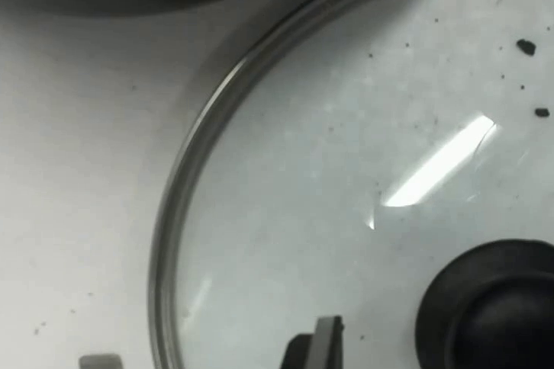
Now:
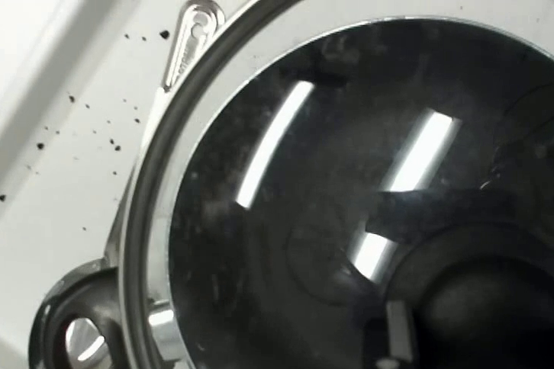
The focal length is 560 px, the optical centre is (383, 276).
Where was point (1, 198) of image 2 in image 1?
out of view
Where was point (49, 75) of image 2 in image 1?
out of view
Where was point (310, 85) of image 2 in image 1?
out of view
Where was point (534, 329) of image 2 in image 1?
moved
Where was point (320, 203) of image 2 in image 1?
out of view
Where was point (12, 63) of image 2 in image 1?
out of view
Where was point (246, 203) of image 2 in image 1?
out of view
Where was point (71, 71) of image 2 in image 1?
out of view
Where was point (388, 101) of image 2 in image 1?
out of view
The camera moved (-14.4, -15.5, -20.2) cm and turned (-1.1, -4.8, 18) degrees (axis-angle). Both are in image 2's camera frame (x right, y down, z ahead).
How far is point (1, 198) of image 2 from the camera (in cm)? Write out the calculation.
Match in image 1: out of view, so can't triangulate
Depth by eye ≈ 40.9 cm
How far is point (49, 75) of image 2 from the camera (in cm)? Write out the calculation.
Match in image 1: out of view, so can't triangulate
Depth by eye ≈ 38.3 cm
